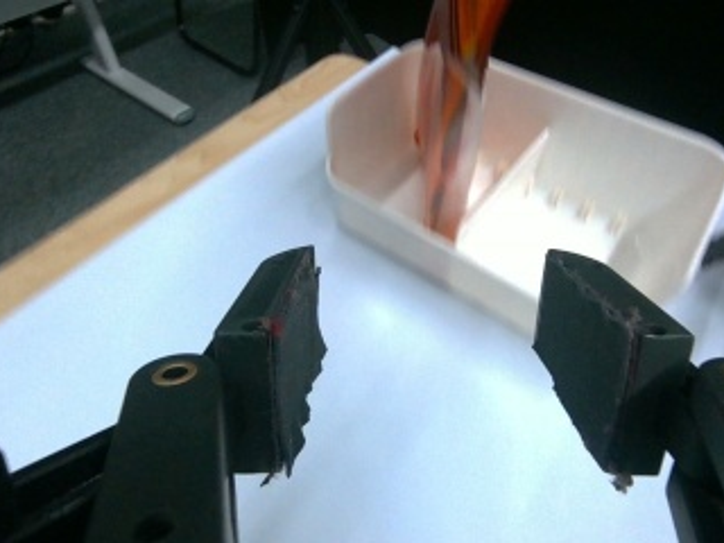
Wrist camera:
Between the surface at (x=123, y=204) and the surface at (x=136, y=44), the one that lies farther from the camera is the surface at (x=136, y=44).
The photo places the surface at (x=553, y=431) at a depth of 0.281 metres.
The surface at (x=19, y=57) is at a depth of 1.706 metres.
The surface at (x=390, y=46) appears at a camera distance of 1.608 metres.
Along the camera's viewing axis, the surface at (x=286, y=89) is 0.537 metres out.
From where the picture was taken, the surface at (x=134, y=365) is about 0.310 metres away.
